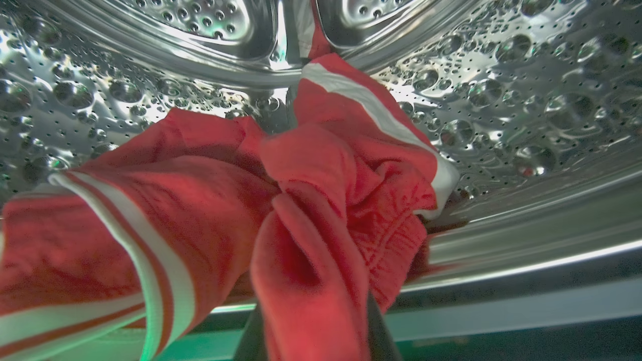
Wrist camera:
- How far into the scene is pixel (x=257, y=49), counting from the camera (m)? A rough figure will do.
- Looks like 0.26 meters.
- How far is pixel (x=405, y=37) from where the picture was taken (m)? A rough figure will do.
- Roughly 0.24 meters.
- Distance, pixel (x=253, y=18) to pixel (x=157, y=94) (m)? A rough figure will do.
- 0.12 meters
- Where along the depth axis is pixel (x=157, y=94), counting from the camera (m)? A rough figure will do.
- I'd say 0.24 meters.
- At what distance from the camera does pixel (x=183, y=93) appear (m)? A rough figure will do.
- 0.25 meters or so.
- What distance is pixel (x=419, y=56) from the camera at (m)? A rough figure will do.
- 0.24 meters or so.
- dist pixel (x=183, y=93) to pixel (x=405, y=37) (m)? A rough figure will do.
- Around 0.23 meters, point to point.
